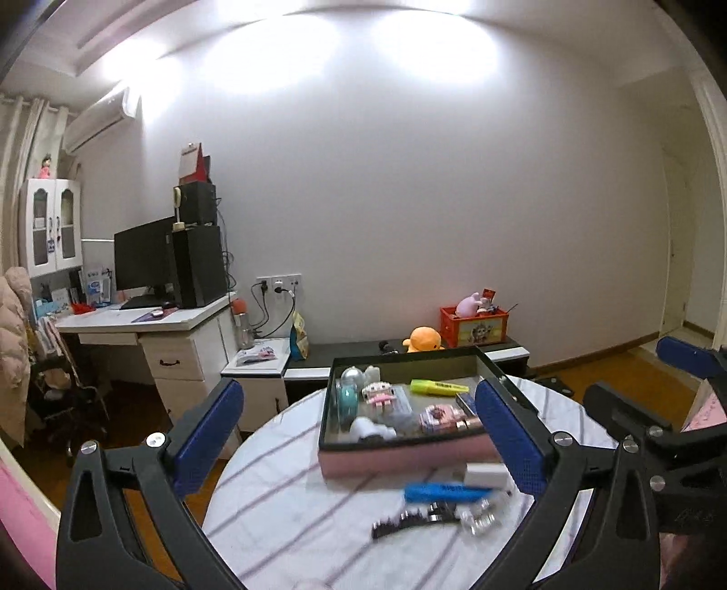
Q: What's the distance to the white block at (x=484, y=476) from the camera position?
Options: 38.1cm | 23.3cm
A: 23.3cm
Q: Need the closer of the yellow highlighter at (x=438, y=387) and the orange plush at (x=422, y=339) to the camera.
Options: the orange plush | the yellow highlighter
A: the yellow highlighter
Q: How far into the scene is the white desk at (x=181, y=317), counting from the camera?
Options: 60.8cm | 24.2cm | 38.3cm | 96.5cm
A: 96.5cm
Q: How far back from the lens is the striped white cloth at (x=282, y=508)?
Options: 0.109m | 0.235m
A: 0.235m
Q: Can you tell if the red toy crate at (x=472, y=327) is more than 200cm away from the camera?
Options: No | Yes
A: No
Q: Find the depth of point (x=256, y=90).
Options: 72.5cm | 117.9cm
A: 117.9cm
